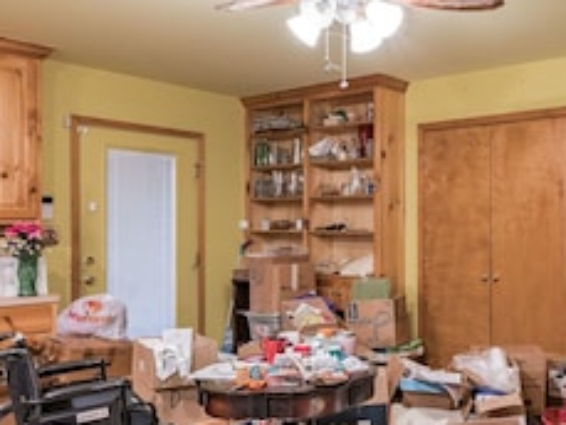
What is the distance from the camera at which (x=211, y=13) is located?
12.7 feet

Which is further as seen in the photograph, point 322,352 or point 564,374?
point 564,374

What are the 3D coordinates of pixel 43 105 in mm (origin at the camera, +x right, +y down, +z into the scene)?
(-1464, -696, 5065)

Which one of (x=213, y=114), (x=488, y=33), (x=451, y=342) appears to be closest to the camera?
(x=488, y=33)

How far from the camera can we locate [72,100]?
5.22 meters

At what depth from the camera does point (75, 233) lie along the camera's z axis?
205 inches

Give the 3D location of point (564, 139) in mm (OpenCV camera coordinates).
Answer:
(1852, -487, 4168)

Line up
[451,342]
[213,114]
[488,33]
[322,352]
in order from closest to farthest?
[322,352] < [488,33] < [451,342] < [213,114]

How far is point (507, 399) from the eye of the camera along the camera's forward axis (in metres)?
3.44

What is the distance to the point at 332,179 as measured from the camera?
5548mm

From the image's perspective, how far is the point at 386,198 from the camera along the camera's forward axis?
5.07 meters

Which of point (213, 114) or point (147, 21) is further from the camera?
point (213, 114)

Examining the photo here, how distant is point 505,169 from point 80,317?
2822 millimetres

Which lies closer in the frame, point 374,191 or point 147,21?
point 147,21

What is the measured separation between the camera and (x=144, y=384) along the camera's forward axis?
361 centimetres

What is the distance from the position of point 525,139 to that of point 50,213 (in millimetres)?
3216

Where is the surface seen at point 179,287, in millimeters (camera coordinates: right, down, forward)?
(-731, 603, 5750)

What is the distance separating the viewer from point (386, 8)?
247cm

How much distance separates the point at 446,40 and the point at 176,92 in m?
2.44

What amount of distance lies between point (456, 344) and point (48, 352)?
254 cm

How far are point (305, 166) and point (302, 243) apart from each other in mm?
631

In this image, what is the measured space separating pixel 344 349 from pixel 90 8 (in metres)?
2.24

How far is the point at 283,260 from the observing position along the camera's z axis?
544 centimetres
